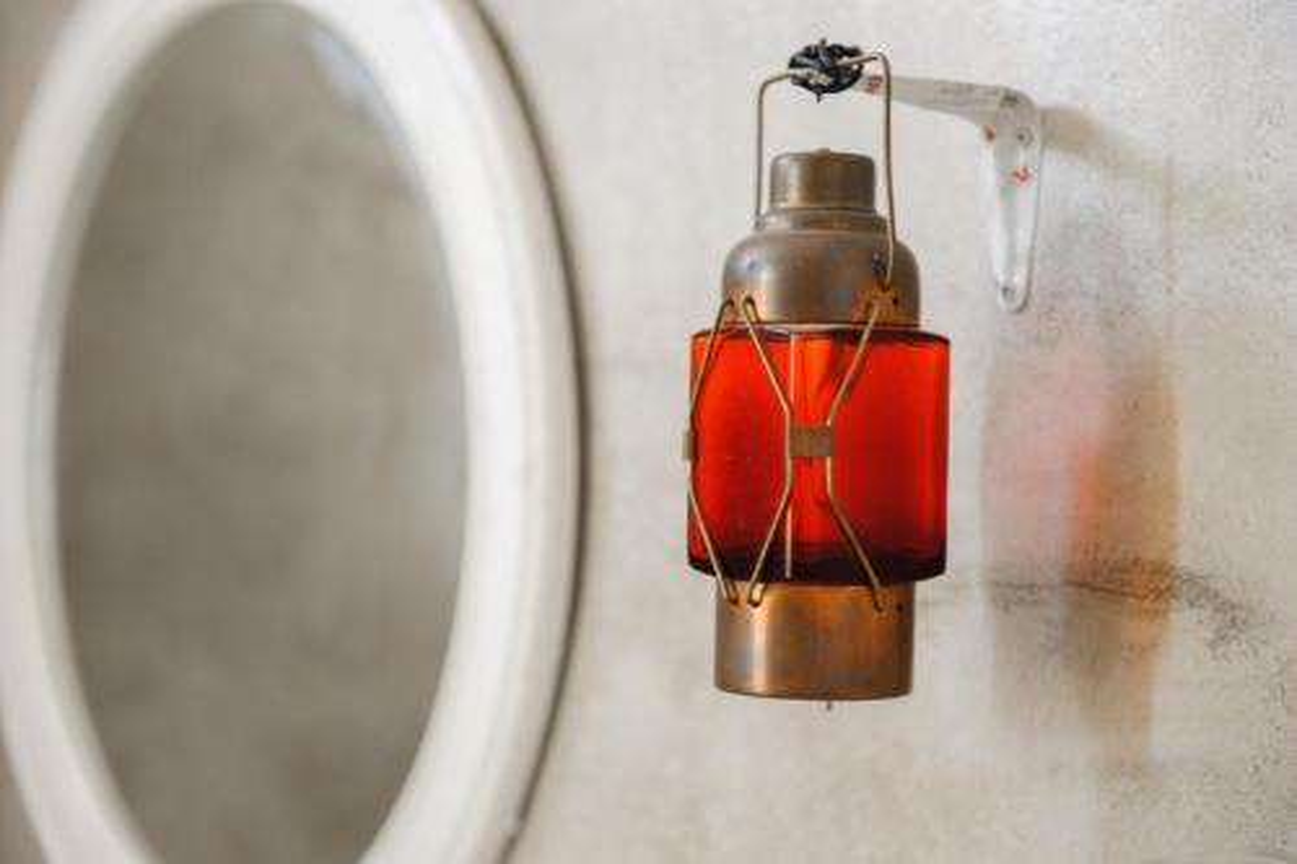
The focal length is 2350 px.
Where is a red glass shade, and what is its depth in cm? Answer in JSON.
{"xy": [859, 460], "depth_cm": 98.5}
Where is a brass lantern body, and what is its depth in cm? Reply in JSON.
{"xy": [821, 291], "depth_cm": 98.8}
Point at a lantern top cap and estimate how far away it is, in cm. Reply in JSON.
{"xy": [823, 182], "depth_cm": 100.5}
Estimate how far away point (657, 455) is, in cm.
126.2
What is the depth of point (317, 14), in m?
1.418
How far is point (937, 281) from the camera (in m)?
1.118
